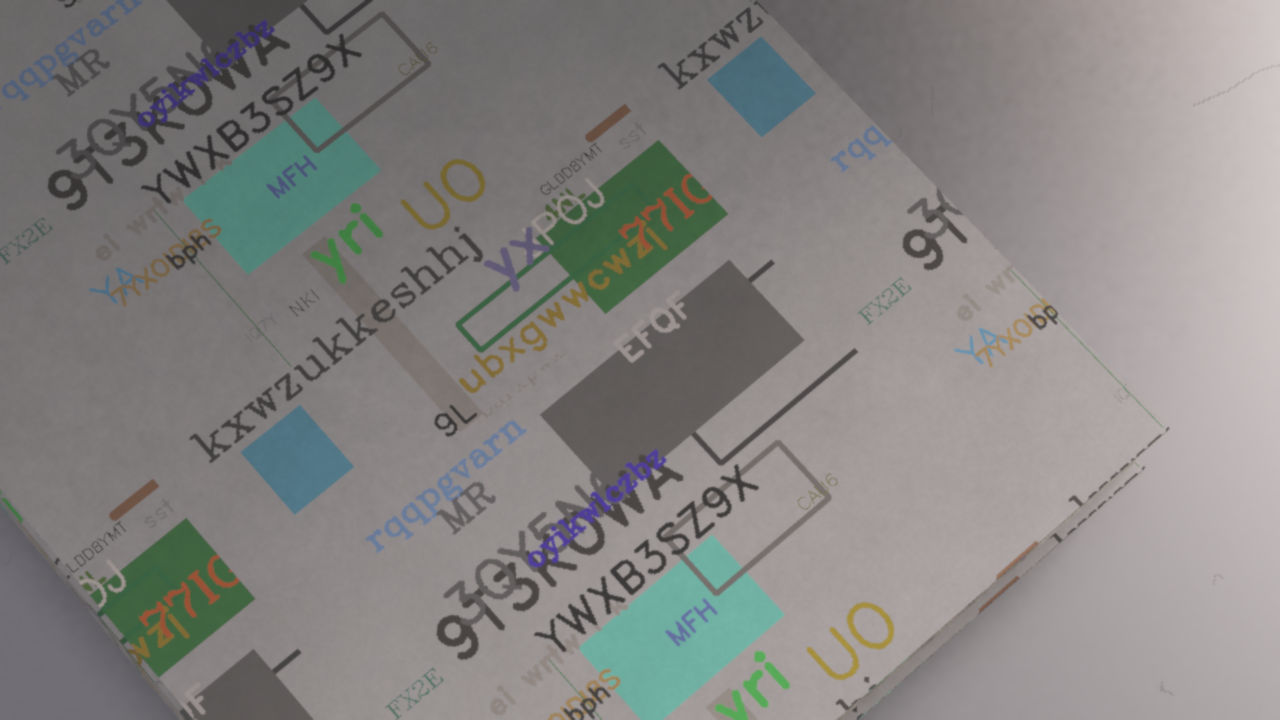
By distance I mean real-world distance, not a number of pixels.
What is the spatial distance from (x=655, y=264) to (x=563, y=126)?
0.033 meters

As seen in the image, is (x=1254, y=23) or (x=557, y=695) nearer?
(x=557, y=695)

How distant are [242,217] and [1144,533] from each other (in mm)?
180

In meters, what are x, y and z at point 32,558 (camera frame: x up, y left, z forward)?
(-0.037, 0.114, 0.564)

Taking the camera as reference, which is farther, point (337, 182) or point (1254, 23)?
point (1254, 23)

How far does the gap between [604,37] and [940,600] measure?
4.95 inches

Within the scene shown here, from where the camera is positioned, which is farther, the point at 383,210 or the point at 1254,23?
the point at 1254,23

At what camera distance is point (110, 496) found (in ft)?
1.775

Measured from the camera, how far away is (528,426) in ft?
1.793

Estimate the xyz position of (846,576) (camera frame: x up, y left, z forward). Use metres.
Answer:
(-0.039, -0.037, 0.539)

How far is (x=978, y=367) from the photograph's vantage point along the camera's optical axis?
0.552m

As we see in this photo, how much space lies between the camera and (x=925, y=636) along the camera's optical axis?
21.08 inches

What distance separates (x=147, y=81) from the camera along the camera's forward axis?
1.861ft

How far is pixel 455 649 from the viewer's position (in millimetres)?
533

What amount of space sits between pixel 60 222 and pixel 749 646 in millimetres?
151

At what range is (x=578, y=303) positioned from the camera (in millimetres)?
554

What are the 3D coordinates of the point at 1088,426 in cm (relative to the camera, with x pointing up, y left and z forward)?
(-1.2, -8.2, 54.9)

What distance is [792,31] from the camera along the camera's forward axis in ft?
1.973

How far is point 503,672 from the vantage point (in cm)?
53.2

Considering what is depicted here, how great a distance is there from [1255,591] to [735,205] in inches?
4.82

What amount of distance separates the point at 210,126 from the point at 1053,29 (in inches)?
6.69
